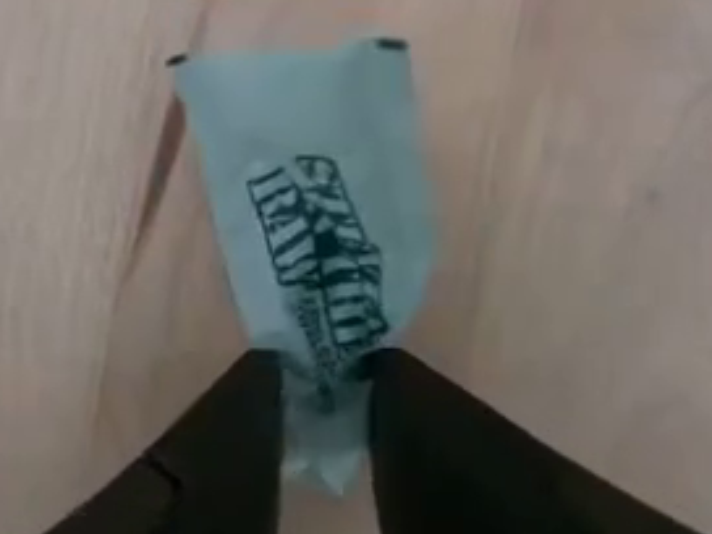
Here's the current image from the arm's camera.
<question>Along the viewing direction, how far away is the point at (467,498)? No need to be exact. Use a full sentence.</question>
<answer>The photo places the point at (467,498) at a depth of 7 cm.</answer>
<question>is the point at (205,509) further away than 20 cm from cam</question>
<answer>no</answer>
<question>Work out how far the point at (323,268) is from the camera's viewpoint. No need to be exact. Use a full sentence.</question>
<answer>The point at (323,268) lies at roughly 11 cm from the camera.</answer>
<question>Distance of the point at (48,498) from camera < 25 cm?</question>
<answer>yes</answer>
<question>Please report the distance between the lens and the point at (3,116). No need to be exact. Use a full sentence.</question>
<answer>The camera sees the point at (3,116) at a depth of 11 cm.</answer>
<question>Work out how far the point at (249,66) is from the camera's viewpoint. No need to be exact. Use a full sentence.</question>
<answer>The distance between the lens and the point at (249,66) is 11 cm.</answer>
